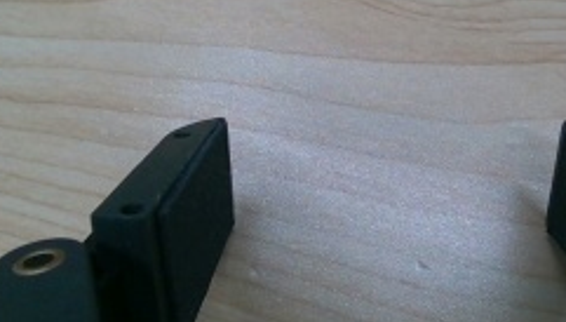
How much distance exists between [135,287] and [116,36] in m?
0.082

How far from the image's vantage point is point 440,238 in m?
0.100

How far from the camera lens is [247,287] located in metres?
0.101

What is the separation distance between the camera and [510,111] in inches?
4.34

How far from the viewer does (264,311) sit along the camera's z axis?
0.323 ft

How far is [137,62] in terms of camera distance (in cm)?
12.7

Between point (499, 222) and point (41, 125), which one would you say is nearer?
point (499, 222)

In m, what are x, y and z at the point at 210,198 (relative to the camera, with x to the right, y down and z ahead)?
(-0.011, 0.006, 0.084)

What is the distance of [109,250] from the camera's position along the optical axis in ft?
0.221

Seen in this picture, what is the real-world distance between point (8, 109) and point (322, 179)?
2.94 inches

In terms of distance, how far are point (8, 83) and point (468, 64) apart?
4.30 inches

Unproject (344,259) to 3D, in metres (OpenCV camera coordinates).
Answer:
(0.012, 0.019, 0.101)

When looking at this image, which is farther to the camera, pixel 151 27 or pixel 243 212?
pixel 151 27

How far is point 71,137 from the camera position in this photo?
12.0 centimetres

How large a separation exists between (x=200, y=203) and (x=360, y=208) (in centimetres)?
3.8

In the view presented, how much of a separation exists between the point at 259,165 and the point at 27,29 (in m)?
0.072

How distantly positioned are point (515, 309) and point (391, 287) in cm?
2.4

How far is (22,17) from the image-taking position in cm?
13.7

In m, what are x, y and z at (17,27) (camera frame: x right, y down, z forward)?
(-0.066, -0.034, 0.136)

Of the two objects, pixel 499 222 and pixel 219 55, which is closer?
pixel 499 222

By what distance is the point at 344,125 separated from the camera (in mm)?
113
